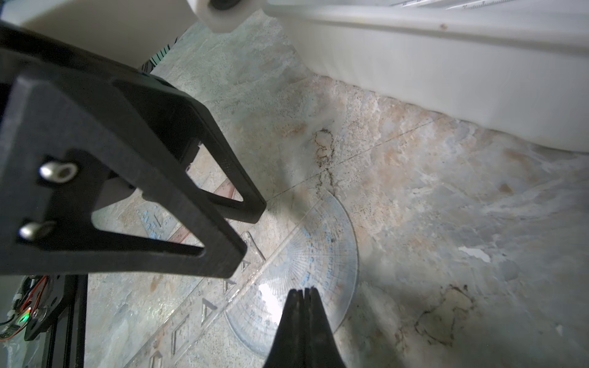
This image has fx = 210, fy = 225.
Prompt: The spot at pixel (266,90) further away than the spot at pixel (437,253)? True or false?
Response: true

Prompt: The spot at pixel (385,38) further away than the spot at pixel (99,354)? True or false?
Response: false

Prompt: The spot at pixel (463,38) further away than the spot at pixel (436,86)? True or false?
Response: false

